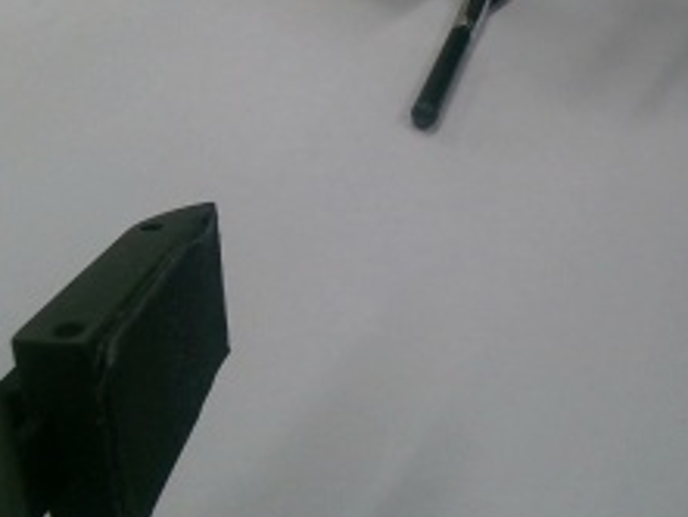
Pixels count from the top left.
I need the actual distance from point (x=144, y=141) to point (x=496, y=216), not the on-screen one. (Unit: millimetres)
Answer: ~139 millimetres
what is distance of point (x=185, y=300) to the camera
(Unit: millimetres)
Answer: ~89 millimetres
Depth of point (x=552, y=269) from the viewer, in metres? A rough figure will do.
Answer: ~0.24 metres
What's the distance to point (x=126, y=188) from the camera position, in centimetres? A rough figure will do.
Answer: ~25 centimetres
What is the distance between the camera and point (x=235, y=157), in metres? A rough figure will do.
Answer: ~0.27 metres
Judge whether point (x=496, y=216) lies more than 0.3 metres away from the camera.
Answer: No
